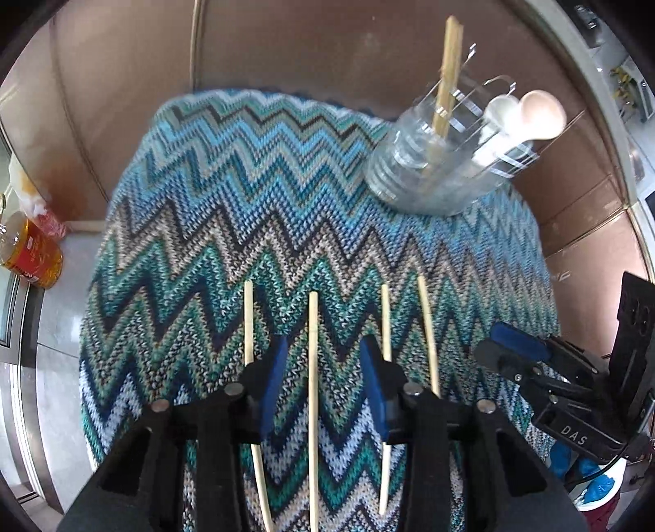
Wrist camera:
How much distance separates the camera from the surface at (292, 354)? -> Around 16.1 centimetres
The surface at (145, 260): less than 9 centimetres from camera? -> No
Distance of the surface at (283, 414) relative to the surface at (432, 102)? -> Around 25.3 centimetres
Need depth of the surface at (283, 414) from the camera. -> Around 14.5 centimetres
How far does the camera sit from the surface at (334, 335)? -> Around 17.5 centimetres
